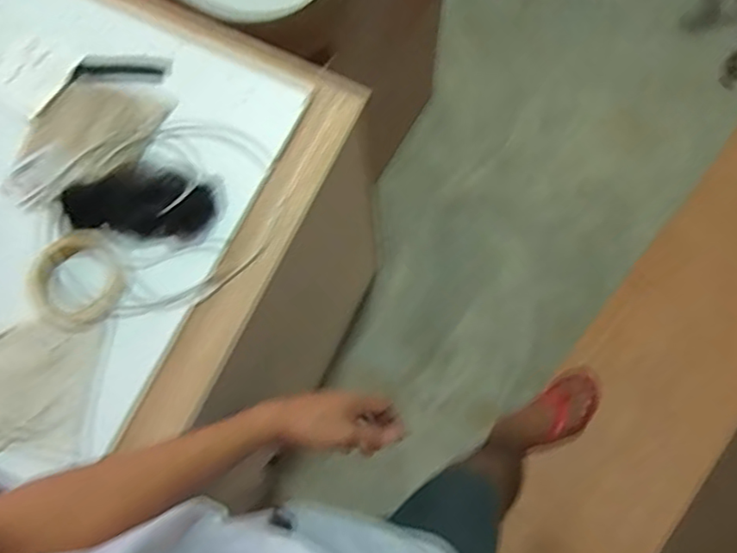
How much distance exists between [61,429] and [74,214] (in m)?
0.231

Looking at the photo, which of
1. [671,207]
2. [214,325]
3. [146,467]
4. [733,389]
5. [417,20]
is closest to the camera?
[146,467]

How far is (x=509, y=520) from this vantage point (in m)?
1.332

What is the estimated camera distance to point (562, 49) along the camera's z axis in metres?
1.656

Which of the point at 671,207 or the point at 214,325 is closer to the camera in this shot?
the point at 214,325

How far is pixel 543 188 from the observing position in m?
1.577

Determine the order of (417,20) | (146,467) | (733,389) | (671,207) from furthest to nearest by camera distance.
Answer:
(671,207) → (733,389) → (417,20) → (146,467)

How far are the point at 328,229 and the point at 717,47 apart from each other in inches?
56.64

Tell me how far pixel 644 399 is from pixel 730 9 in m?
1.248

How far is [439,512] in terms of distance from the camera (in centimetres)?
79.5

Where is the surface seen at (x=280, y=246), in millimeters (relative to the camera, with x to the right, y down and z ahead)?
(-101, -35, 702)

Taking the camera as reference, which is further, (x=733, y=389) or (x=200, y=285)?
(x=733, y=389)

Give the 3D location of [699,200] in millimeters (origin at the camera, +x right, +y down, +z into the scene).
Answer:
(876, -201, 1506)

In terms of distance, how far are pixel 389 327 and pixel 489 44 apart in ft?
2.851

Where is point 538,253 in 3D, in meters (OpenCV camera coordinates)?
(0.442, -0.061, 1.515)

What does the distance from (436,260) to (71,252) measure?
0.977m

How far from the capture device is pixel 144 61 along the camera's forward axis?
74.7cm

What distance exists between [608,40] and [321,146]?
132.1 cm

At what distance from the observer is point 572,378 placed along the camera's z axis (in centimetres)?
128.2

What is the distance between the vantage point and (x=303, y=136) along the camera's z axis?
0.736m

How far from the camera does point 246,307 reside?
27.13 inches

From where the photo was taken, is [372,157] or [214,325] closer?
[214,325]

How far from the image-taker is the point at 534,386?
1419mm
